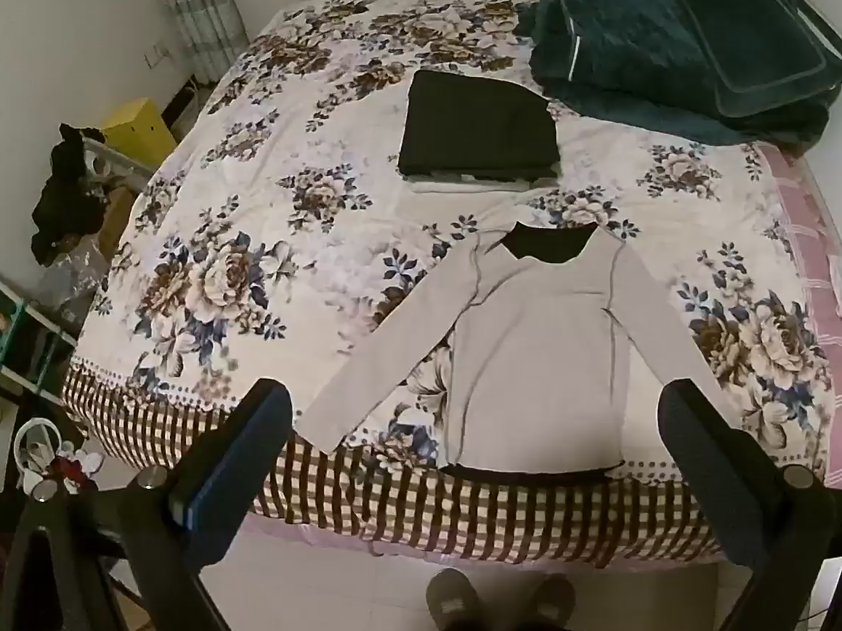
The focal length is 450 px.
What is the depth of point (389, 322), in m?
0.79
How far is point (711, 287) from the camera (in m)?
0.82
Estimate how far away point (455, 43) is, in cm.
128.4
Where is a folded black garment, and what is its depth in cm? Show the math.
Pixel: (478, 128)
Edges: (405, 123), (557, 145)
Span in the image = √((557 − 405)² + (145 − 123)²) = 154 px
Real span ≈ 32.3 cm
Distance = focal length × real span ÷ span in the image = 450 × 32.3 ÷ 154 = 94.4 cm
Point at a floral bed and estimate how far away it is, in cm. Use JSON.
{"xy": [251, 224], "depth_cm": 92.6}
